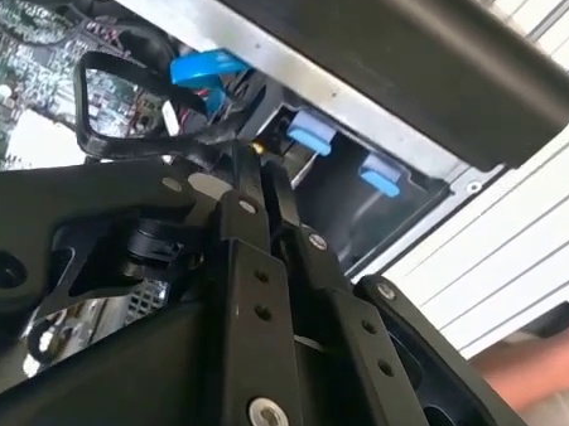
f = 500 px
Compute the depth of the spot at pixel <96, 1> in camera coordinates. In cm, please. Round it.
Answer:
28 centimeters from the camera.
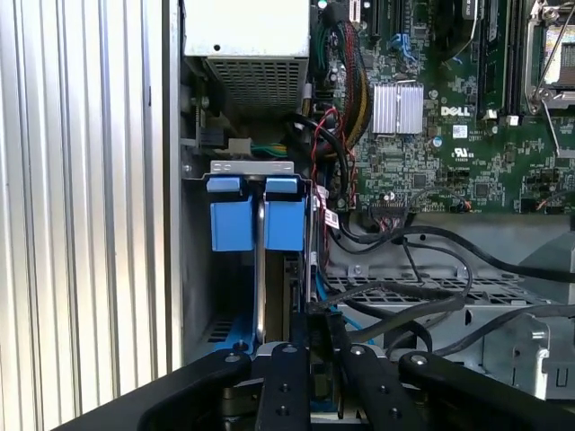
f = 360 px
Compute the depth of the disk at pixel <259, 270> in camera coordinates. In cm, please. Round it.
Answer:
20 centimeters from the camera.
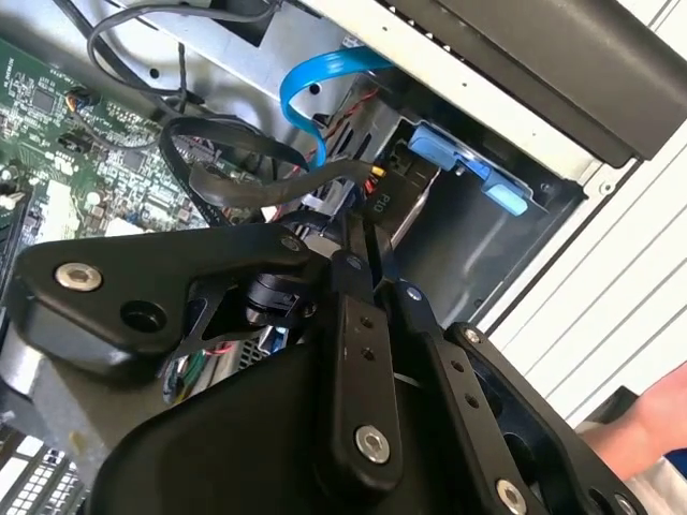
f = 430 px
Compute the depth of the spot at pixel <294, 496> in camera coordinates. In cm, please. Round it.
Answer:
6 centimeters from the camera.
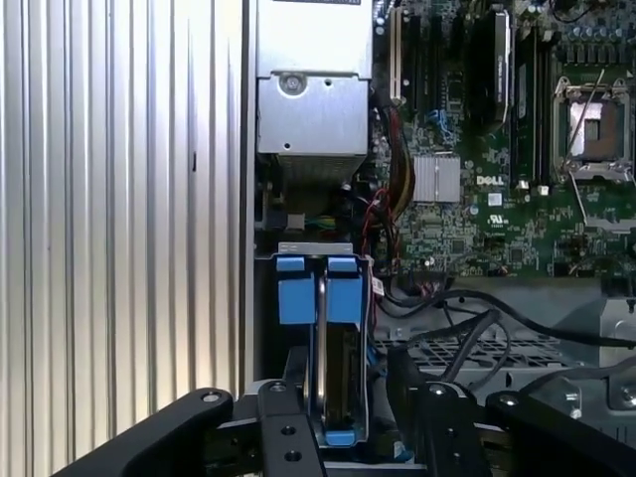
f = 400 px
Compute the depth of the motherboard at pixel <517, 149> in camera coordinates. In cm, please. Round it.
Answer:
37 centimeters from the camera.
